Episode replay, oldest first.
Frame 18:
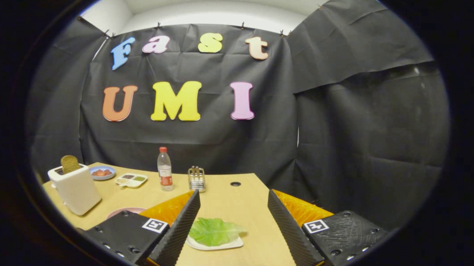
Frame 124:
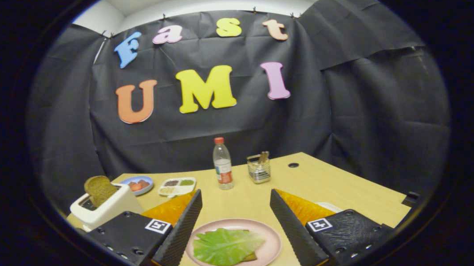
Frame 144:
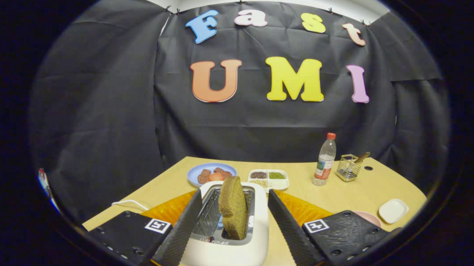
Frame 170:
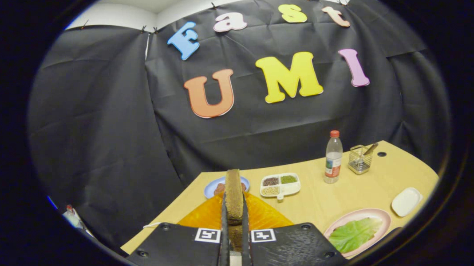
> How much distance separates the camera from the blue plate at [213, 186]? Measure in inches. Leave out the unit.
24.3
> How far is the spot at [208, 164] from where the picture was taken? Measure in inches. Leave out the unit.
36.6
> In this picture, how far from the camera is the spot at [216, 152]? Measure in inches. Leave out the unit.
35.1
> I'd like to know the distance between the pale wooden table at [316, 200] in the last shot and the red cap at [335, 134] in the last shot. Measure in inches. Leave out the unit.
10.7
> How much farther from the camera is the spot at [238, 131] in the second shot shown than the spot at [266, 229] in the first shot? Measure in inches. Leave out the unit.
23.8
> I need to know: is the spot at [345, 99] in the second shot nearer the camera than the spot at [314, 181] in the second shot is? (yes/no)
no
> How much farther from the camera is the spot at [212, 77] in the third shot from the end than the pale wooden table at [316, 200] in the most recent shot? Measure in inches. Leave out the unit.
19.2
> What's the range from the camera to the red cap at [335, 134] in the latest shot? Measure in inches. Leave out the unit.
16.1
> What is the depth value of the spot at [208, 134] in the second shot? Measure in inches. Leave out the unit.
35.0
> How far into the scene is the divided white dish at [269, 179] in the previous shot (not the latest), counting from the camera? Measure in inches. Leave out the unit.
21.1
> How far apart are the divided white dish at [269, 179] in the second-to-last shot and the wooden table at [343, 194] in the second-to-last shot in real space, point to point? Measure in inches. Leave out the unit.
12.3
